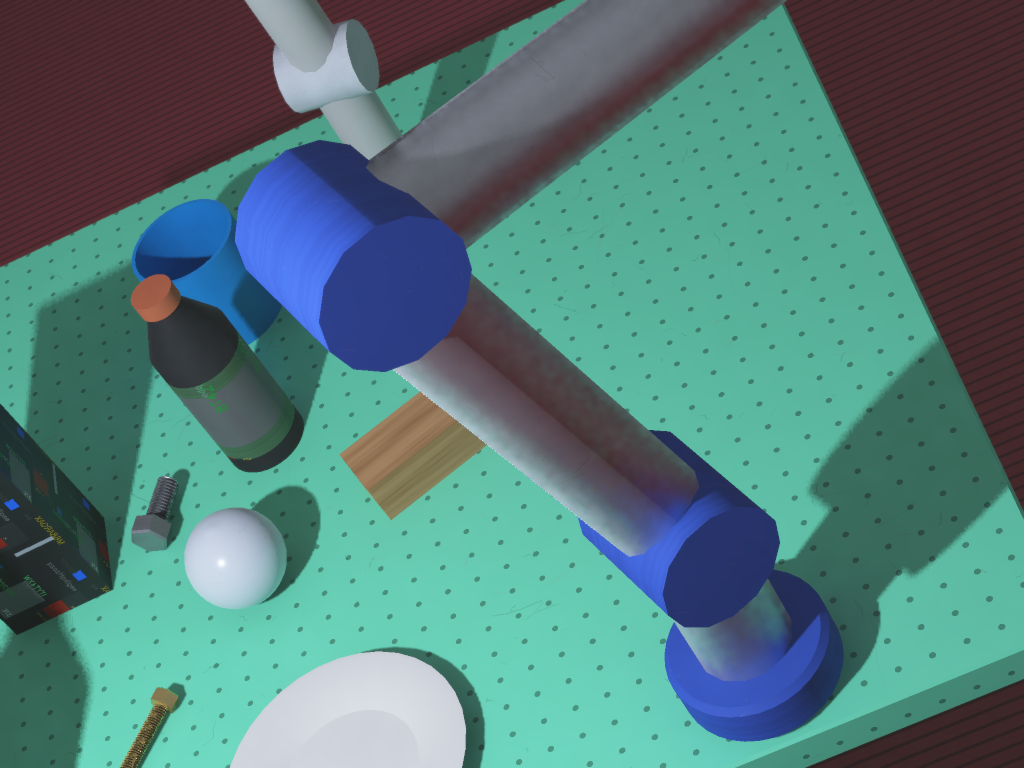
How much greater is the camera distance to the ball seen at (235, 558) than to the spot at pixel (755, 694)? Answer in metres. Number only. 0.20
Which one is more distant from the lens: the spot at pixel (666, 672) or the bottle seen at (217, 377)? bottle seen at (217, 377)
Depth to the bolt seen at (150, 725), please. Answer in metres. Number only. 1.45
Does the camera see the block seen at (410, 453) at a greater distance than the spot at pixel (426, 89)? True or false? false
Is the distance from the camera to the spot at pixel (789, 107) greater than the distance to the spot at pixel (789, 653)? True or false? true
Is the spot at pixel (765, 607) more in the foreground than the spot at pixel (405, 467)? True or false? true
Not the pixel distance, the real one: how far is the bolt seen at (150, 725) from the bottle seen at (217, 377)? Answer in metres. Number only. 0.23
